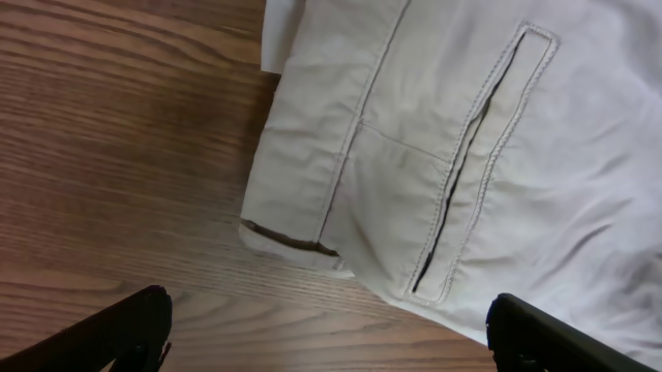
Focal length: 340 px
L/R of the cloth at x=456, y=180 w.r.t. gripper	Right
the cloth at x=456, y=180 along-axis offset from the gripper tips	7.7 cm
